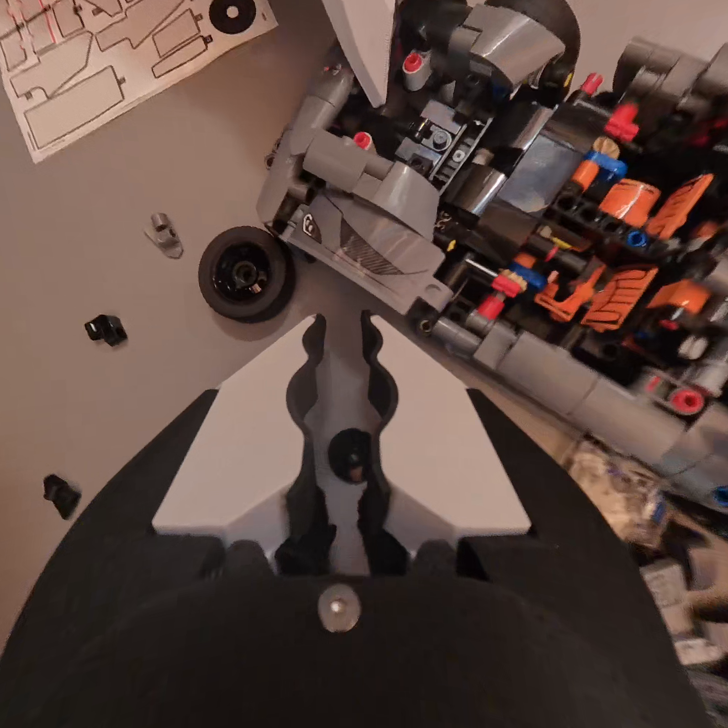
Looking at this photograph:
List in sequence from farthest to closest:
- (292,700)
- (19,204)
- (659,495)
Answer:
(19,204), (659,495), (292,700)

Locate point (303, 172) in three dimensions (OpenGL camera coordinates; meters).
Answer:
(-0.024, 0.072, -0.134)

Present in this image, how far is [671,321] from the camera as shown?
110 millimetres

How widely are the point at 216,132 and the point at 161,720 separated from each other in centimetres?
21.6

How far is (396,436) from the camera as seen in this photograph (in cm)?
8.2

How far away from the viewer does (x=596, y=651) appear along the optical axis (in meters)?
0.049

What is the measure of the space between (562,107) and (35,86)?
26.4 cm

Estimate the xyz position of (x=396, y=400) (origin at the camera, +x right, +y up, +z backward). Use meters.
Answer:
(0.007, -0.009, -0.093)

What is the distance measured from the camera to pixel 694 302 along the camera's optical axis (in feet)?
0.359

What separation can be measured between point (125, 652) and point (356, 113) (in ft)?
0.535

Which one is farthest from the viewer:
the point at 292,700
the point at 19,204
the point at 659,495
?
the point at 19,204

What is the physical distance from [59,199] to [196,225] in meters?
0.082

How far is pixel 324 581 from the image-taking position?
53 mm

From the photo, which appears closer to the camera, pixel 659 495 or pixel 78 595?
pixel 78 595

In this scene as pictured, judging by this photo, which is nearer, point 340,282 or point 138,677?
point 138,677

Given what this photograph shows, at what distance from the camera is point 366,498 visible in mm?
166

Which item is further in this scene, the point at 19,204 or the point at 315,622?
the point at 19,204

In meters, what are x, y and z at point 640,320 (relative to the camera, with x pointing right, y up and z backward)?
(0.087, 0.014, -0.122)

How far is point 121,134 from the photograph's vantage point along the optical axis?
183mm

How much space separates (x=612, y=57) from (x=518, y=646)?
0.223 m

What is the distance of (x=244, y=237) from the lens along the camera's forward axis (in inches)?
6.34

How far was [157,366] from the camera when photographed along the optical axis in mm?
178

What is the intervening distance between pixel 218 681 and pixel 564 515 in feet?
0.194
